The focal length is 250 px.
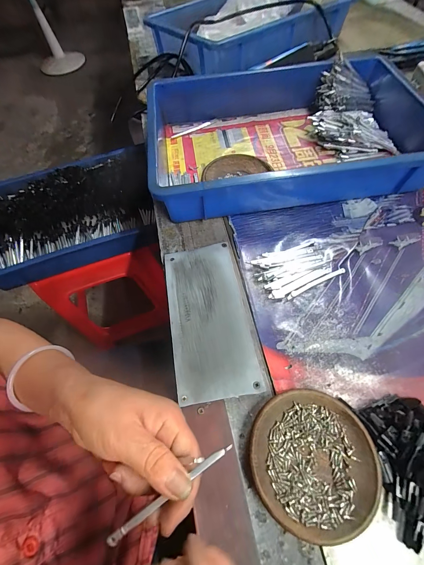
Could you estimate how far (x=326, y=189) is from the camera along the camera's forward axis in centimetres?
36.0

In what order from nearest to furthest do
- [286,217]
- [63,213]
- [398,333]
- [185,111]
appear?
[398,333] < [286,217] < [185,111] < [63,213]

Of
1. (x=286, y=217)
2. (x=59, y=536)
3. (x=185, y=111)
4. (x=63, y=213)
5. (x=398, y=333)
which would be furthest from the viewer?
(x=63, y=213)

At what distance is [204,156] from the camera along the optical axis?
0.45 m

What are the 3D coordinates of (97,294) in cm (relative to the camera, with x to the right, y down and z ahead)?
(-48.6, 5.1, 104.3)

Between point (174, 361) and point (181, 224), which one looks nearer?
point (174, 361)

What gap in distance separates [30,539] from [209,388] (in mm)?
191

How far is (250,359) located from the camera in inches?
11.07

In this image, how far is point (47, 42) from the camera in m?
1.75

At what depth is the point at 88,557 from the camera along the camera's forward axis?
232 mm

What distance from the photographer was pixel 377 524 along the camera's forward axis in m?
0.22

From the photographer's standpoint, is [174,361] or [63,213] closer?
[174,361]

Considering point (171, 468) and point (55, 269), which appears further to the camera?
point (55, 269)

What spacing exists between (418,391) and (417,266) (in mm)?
165

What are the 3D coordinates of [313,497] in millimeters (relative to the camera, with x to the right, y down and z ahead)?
(91, 193, 220)

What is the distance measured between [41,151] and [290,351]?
1.79m

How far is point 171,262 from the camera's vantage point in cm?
34.5

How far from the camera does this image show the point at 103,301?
3.396 feet

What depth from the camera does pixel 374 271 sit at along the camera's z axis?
33.3 cm

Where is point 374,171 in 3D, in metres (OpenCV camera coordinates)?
(0.220, -0.151, 0.332)

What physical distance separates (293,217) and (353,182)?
0.09 metres

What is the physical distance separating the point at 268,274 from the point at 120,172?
439 millimetres

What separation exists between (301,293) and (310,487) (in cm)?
20.0
